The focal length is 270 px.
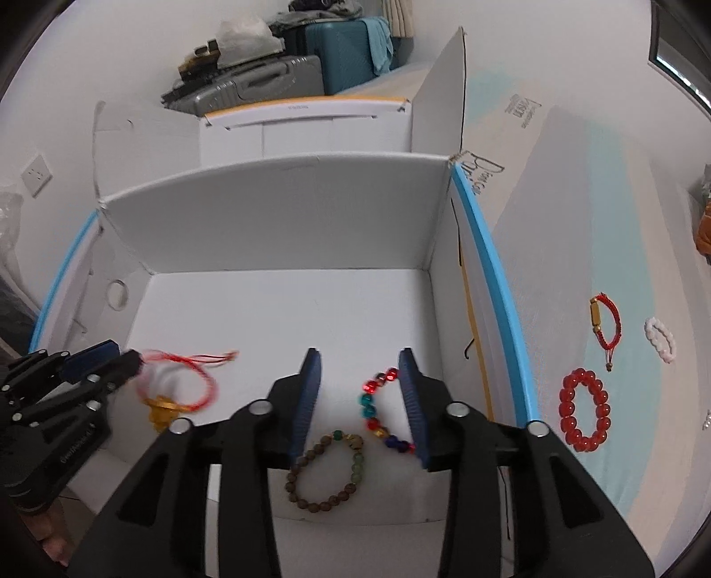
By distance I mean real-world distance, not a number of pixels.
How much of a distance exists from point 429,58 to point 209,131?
1023 mm

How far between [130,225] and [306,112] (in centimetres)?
28.8

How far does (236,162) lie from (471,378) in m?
0.208

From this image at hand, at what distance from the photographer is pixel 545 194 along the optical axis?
0.366 metres

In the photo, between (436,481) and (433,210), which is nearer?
(436,481)

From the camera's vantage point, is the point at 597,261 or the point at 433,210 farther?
the point at 597,261

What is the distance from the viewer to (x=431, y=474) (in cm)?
15.9

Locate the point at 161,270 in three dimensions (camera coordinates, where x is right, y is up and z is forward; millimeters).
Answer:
(-241, 23, 262)

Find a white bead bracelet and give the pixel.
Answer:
[660,337]

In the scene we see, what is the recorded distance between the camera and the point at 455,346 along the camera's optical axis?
0.171 meters

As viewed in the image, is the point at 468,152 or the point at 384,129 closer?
the point at 384,129

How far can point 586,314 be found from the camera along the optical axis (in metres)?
0.229

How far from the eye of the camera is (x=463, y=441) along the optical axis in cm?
6.4

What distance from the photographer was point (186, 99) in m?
0.434

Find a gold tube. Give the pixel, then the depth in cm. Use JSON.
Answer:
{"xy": [595, 314], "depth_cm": 22.3}

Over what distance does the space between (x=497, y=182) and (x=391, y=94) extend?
0.449 m

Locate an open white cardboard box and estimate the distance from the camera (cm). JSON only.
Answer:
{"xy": [275, 222], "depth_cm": 21.4}

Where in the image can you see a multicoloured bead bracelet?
(378, 413)

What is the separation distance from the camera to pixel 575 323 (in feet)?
0.733

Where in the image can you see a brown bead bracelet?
(326, 471)

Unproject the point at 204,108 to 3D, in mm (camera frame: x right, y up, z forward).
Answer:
(-362, 414, 446)

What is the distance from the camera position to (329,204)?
0.201 meters

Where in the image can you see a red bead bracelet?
(582, 408)
